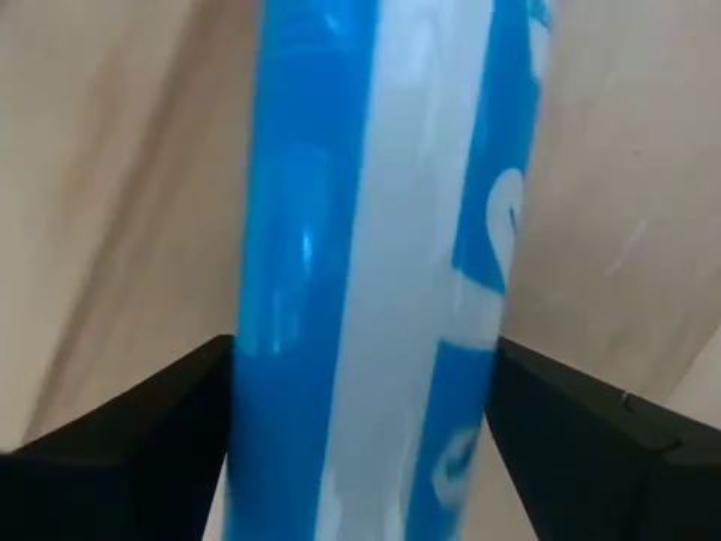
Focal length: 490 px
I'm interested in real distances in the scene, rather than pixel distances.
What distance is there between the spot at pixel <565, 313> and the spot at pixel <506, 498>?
5.2 cm
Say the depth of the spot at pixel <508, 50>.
7.6 cm
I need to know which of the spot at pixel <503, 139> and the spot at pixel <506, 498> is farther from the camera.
the spot at pixel <506, 498>
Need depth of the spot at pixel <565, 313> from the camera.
12.5 cm
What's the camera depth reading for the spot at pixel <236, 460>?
8.6 cm
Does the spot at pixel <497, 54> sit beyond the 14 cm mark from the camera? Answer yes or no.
no
